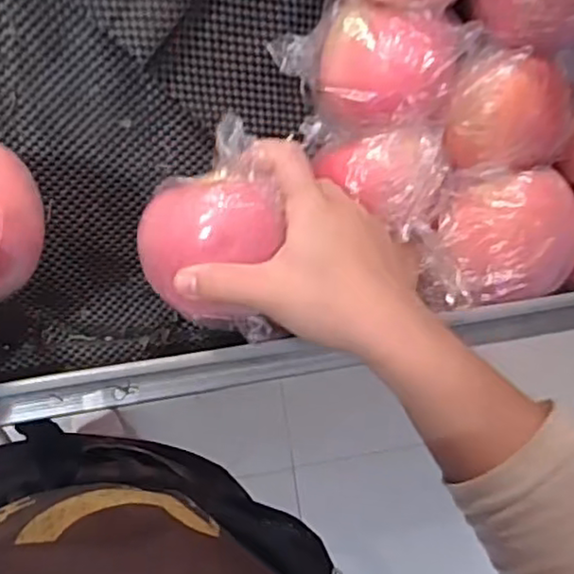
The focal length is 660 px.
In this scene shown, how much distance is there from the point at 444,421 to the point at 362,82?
204 millimetres

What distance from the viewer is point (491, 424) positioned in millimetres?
351

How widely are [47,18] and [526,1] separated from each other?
0.277m

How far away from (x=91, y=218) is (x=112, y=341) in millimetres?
96

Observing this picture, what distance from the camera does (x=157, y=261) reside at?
1.287 feet

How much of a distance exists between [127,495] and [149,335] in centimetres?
17.3

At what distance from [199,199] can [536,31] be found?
0.710 feet

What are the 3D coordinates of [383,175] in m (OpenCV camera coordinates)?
(0.052, -0.063, 0.435)

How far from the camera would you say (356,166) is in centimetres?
44.2

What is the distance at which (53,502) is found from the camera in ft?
1.210

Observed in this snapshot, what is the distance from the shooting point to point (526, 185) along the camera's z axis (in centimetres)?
47.2

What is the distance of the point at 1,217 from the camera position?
0.313m

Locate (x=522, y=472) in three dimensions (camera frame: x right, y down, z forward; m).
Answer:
(0.112, 0.095, 0.346)

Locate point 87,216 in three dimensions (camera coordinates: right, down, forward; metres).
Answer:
(-0.146, -0.049, 0.466)

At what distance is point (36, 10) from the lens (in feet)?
1.354

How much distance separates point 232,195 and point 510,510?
0.219m

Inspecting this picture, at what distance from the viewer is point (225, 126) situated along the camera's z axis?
39.3 centimetres

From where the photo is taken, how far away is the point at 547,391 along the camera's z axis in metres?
1.868
